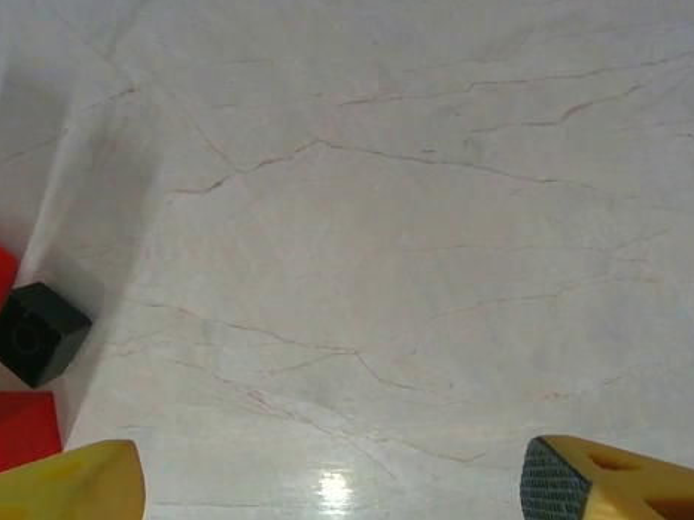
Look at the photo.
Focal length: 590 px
### Does the small black plastic lego brick seen at (37, 335) lie within pixel columns 0 to width / 2?
yes

### Should someone behind the camera, looking the same way, grab the small black plastic lego brick seen at (37, 335) with their left or right hand if they want to reach across their body?
right

